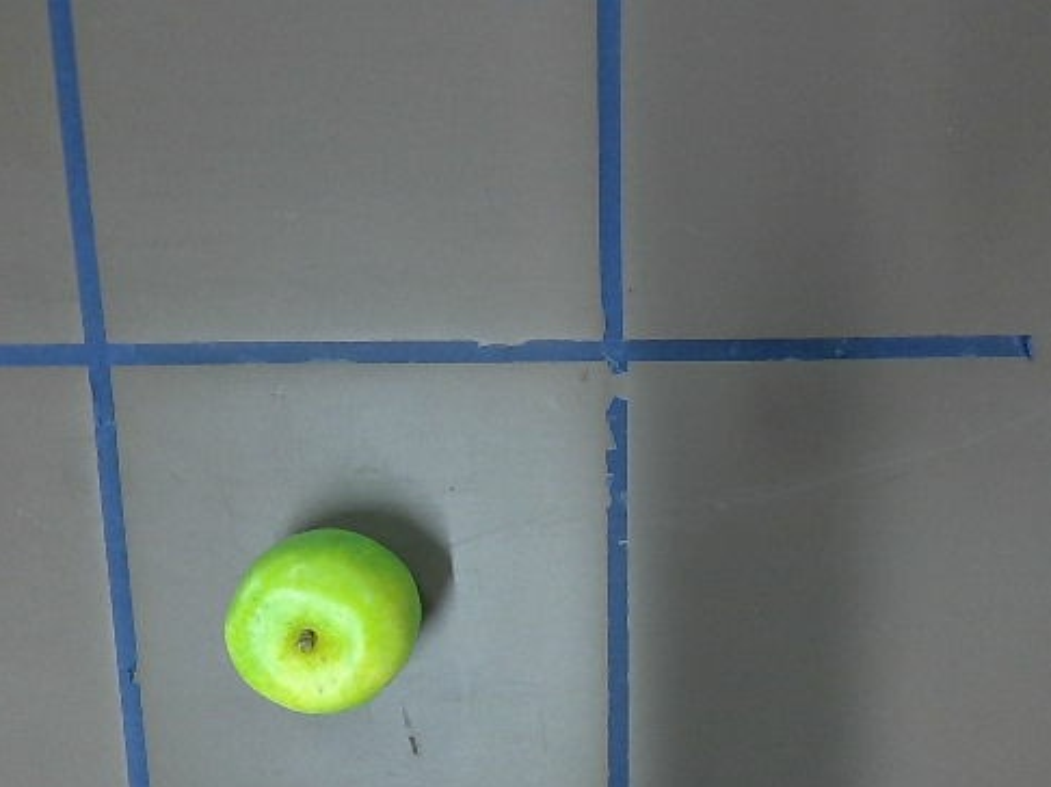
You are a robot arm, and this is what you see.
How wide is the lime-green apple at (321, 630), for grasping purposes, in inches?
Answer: Around 3.0 inches, I'd say.
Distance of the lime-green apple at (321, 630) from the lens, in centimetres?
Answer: 42.4 centimetres from the camera.
